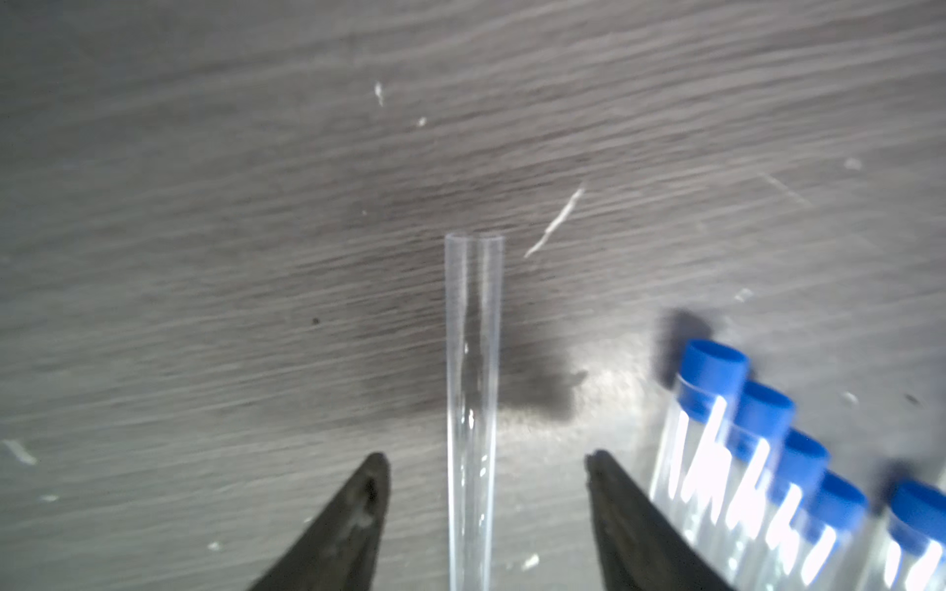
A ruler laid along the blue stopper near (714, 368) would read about 0.022 m.
